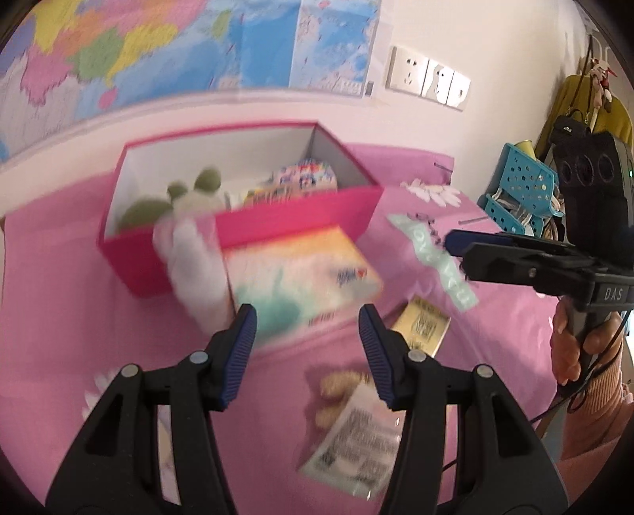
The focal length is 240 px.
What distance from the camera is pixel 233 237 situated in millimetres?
202

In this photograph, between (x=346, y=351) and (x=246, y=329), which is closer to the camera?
(x=246, y=329)

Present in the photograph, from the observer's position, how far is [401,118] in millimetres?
405

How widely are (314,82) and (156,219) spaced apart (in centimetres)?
29.6

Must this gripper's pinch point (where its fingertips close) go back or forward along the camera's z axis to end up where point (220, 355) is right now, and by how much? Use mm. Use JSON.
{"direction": "back", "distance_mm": 55}

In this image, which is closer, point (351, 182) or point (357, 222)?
point (357, 222)

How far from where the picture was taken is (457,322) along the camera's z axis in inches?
9.52

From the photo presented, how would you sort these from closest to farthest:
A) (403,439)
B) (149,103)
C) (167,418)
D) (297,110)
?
(403,439) < (167,418) < (149,103) < (297,110)

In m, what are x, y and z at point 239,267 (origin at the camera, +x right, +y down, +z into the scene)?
(-0.056, 0.015, 0.194)

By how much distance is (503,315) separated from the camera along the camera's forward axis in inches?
9.88

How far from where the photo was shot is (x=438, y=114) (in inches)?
16.48

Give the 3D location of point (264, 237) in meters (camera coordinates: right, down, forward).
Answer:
(-0.039, -0.011, 0.220)

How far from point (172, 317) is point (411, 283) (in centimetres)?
26.3

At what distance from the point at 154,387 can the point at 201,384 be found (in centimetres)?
1.7

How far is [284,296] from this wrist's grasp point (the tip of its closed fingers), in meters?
0.05

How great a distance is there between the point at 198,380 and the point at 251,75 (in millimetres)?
356

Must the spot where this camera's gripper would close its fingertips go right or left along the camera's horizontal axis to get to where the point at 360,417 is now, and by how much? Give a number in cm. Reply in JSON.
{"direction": "right", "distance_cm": 3.9}

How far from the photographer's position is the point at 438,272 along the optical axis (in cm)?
28.3

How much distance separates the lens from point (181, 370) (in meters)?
0.06

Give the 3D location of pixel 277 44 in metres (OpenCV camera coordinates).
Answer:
(-0.041, -0.284, 0.248)

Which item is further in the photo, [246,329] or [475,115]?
[475,115]

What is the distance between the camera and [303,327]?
0.608 feet

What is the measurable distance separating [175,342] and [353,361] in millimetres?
165

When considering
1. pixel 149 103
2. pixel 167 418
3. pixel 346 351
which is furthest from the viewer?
pixel 149 103

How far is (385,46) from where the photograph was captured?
0.938 ft

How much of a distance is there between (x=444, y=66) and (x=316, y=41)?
0.28m

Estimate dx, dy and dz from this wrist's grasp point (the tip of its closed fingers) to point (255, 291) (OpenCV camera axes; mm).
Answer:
(-39, -3, 48)
